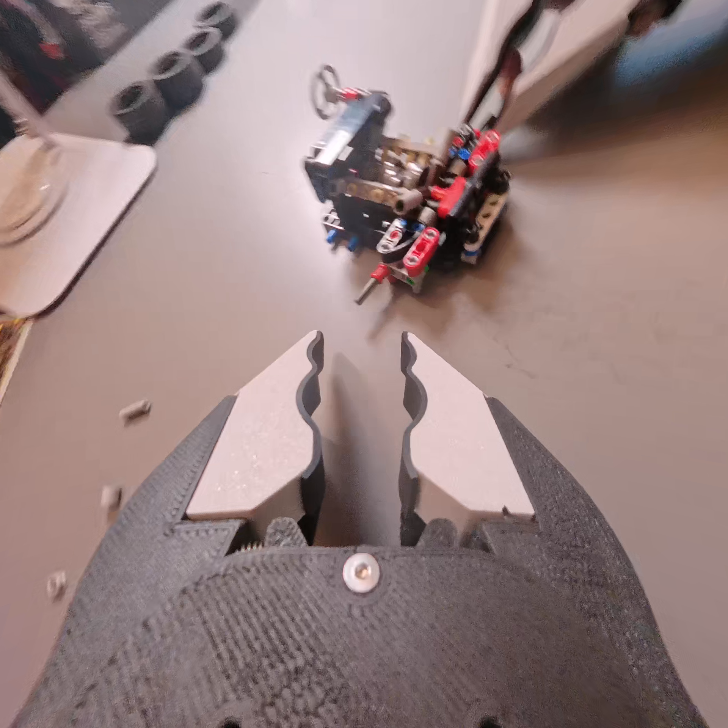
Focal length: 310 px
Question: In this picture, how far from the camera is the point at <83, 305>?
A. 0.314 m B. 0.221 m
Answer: B

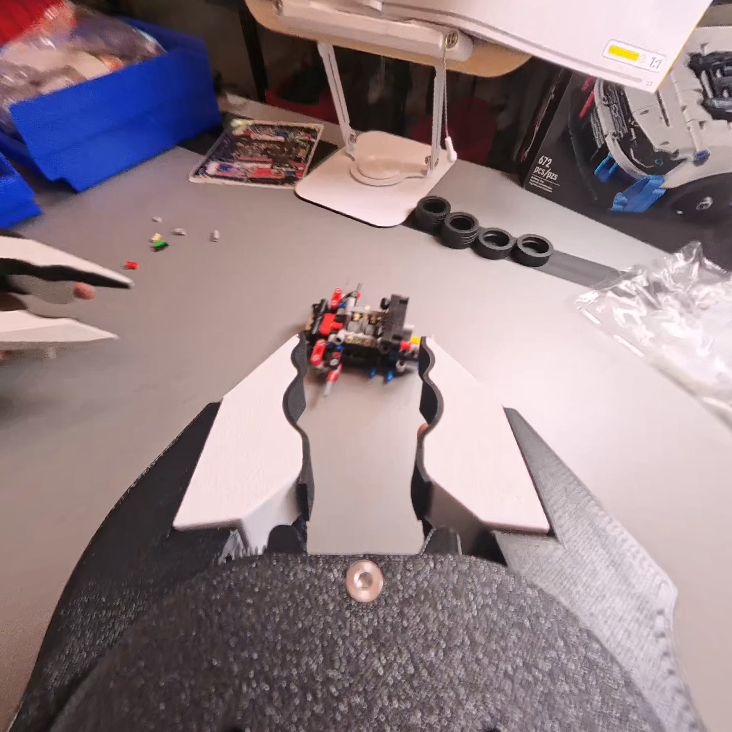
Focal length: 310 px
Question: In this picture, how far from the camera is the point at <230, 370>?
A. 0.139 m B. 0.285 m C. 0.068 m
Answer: B

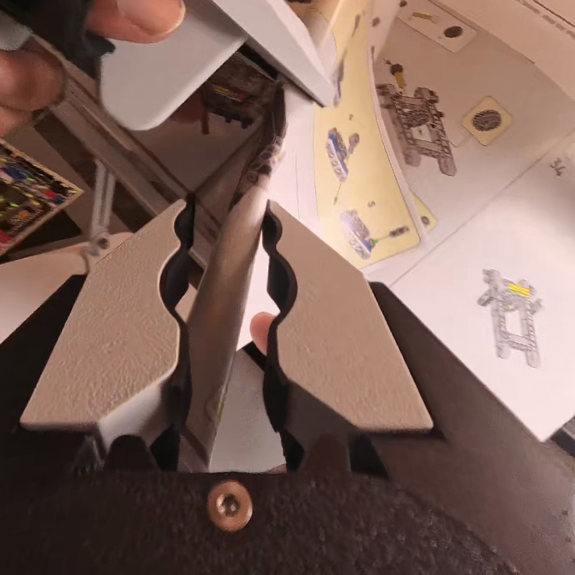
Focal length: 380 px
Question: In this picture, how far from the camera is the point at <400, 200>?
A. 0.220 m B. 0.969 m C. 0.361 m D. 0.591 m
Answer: A

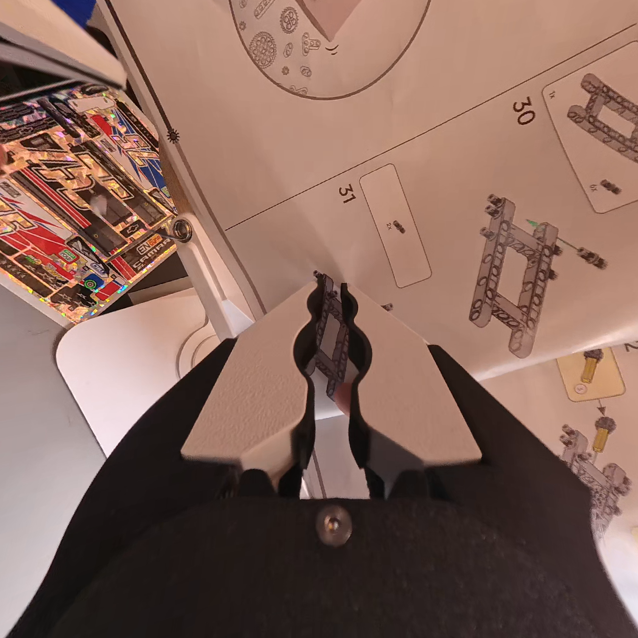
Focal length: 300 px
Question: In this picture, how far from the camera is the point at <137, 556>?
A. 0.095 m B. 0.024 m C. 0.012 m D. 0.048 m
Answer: D

